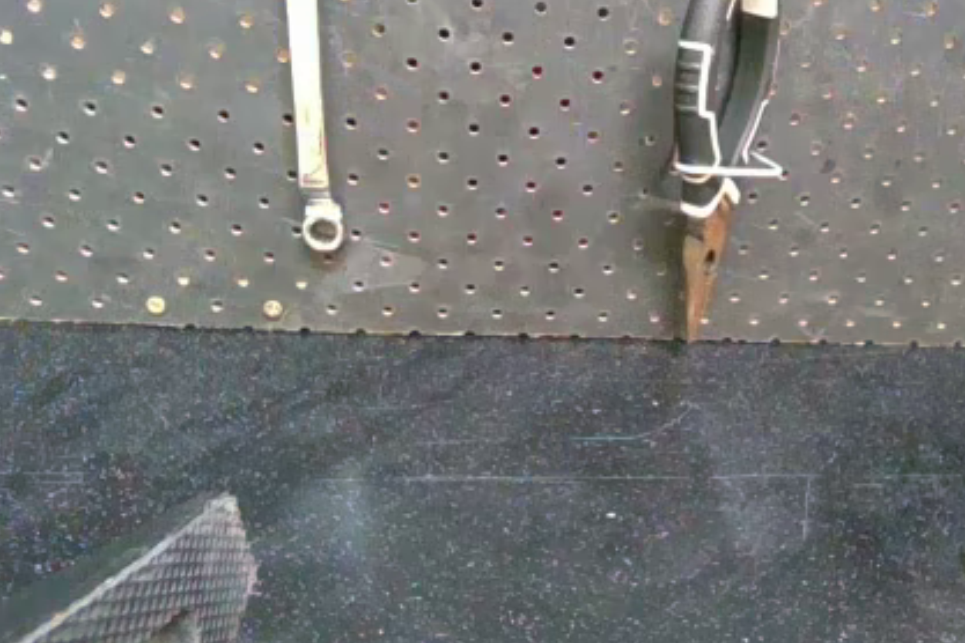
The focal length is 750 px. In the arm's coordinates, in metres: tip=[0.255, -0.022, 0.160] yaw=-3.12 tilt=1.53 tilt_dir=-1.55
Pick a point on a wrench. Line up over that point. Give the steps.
Wrench: pixel (299, 35)
Spot straight below the gripper: below the image
Gap right in the image ≈ -0.131 m
Gap up in the image ≈ 0.227 m
Image right, in the arm's axes = (cos(yaw), sin(yaw)) = (cos(-3.12), sin(-3.12)) = (-1.000, -0.022)
Image up, in the arm's axes = (-sin(yaw), cos(yaw)) = (0.022, -1.000)
Move = gap right × image right + gap up × image up = -0.131 × (-1.000, -0.022) + 0.227 × (0.022, -1.000) = (0.136, -0.224) m
Goal = tip + move = (0.255, -0.022) + (0.136, -0.224) = (0.391, -0.246) m
Distance to move = √(0.136² + (-0.224)²) = 0.262 m
Already lined up (within 0.02 m)? 0.262 ≥ 0.02, so no
